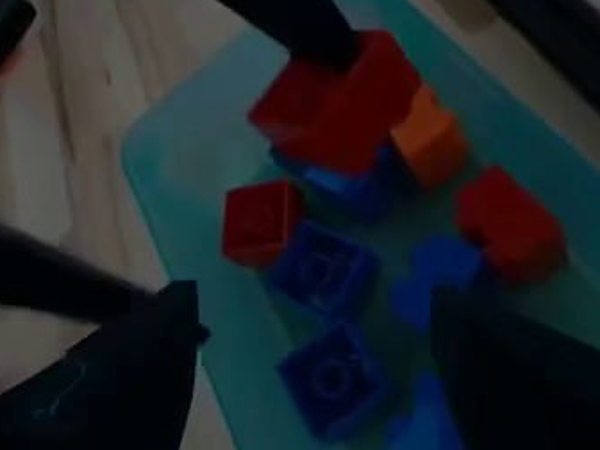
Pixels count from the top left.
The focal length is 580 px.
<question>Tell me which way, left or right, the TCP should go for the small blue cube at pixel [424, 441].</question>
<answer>right</answer>
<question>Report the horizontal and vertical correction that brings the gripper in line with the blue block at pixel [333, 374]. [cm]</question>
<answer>1.4 centimetres to the right; 7.5 centimetres down</answer>
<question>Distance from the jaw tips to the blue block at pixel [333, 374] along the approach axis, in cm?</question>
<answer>7.8 centimetres</answer>
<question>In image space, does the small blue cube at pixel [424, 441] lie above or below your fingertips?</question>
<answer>below</answer>
